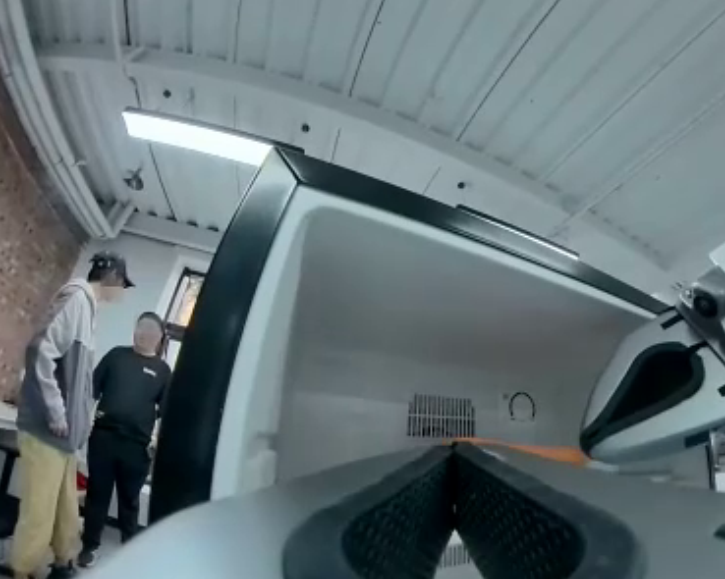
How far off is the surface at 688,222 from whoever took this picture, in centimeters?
162.7 cm

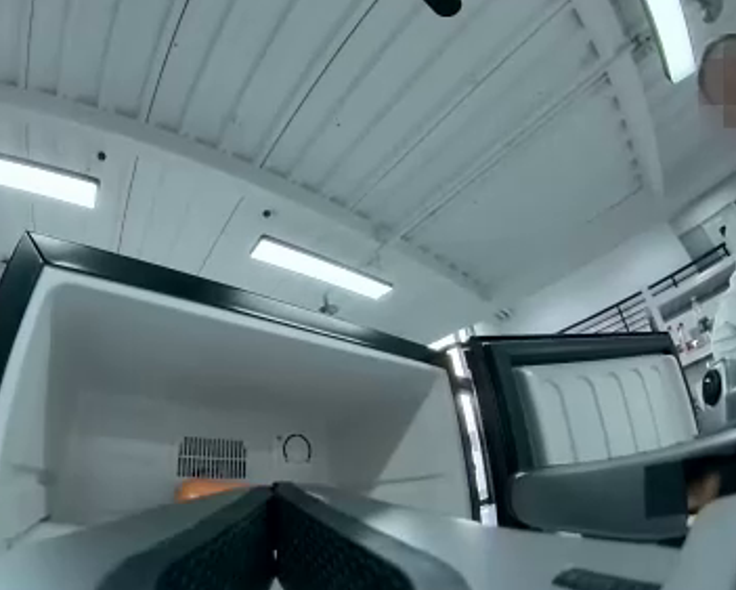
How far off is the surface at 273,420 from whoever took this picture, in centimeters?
37.6 cm

